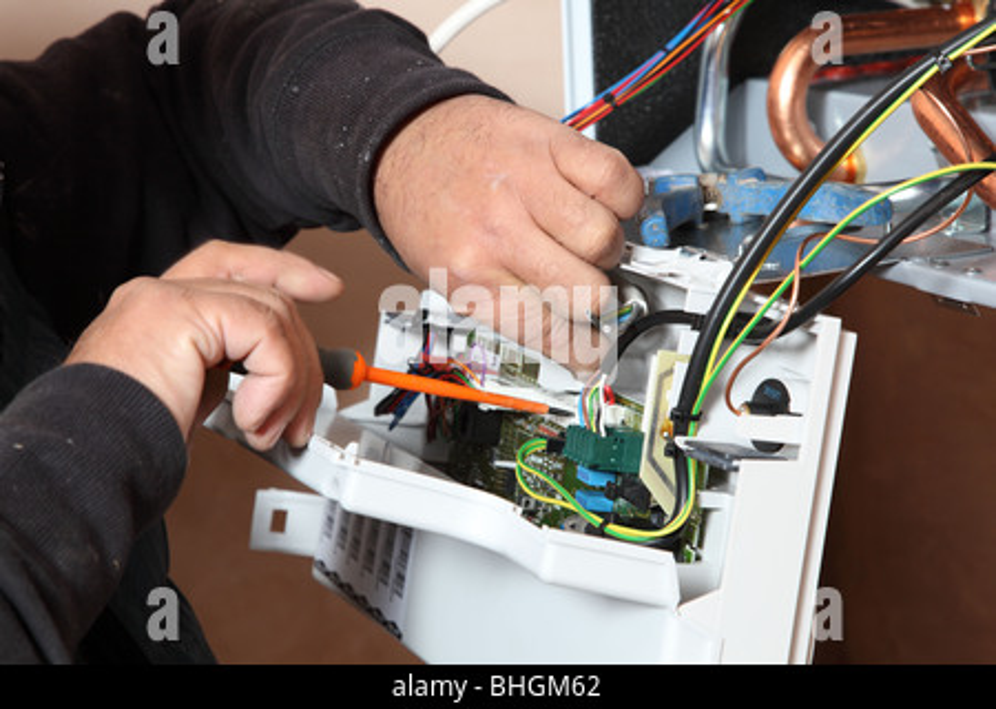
So how far away from us is the screwdriver in this picture (mm)? No need to be exact.
858
